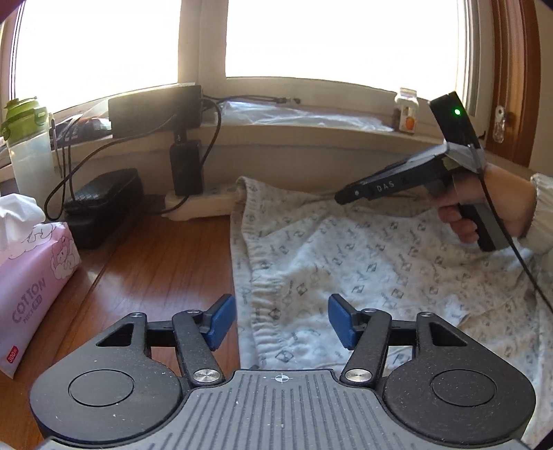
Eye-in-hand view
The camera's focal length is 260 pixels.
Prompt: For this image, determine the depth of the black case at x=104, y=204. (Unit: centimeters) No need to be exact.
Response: 24 centimeters

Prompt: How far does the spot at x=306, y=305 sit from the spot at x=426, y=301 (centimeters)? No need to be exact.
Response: 10 centimeters

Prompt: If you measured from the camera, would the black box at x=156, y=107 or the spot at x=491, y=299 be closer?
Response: The spot at x=491, y=299

